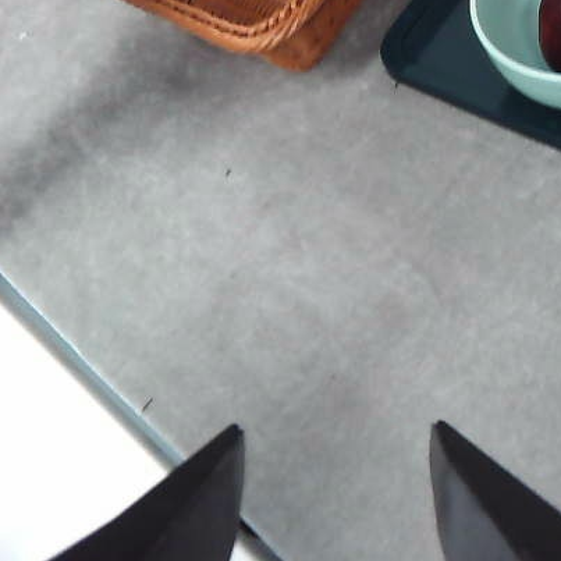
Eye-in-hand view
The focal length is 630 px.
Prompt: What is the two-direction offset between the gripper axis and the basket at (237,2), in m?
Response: 0.071 m to the left; 0.104 m up

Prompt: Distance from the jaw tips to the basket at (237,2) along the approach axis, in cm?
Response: 40.5 cm

